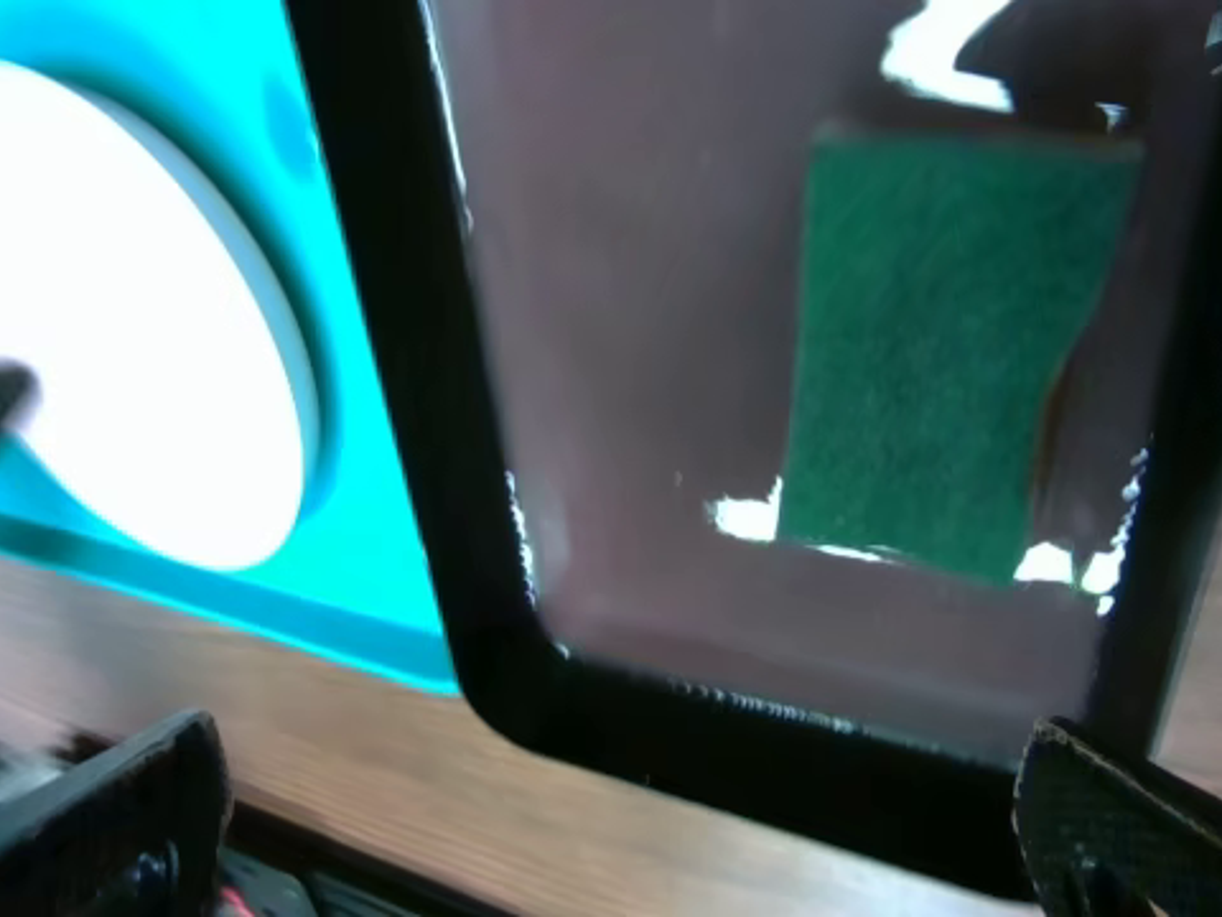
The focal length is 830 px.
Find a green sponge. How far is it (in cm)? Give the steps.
Position in the image: (963, 227)
Edge pixels: (799, 342), (1063, 365)
Size in the image = √((1063 − 799)² + (365 − 342)²) = 265 px
Physical size ≈ 5.1 cm
Depth = focal length × physical size / size in the image = 830 × 5.1 / 265 = 16.0 cm
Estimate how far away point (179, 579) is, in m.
0.384
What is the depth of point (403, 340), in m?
0.218
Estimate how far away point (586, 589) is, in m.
0.275
